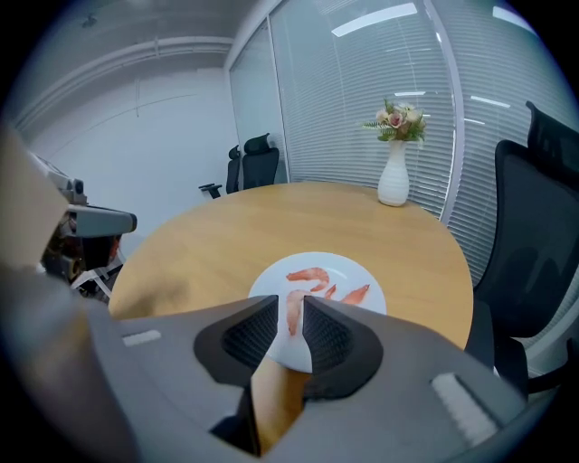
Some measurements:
Can you tell if point x=355, y=298 is closer to the camera than the plate at pixel x=348, y=272?
yes
Tell me how far into the scene point x=324, y=264 sits, measured from the camera. A rough figure will do.
The range from the camera to point x=324, y=264 is 18 cm.
Which has the larger depth value, point x=289, y=354 or point x=346, y=219?
Of point x=289, y=354 and point x=346, y=219, the camera is farther from point x=346, y=219.
Tell me the distance between the plate at pixel x=348, y=272 and point x=403, y=137. A rough figure will do.
Point x=403, y=137 lies at a distance from the plate at pixel x=348, y=272 of about 40 cm.
Please tell me whether point x=225, y=170 or point x=403, y=137 is farther from the camera.
Of point x=225, y=170 and point x=403, y=137, the more remote from the camera is point x=225, y=170.
Quick one: depth of point x=284, y=299? A rough figure will do.
From the lens, point x=284, y=299 is about 15 cm away.
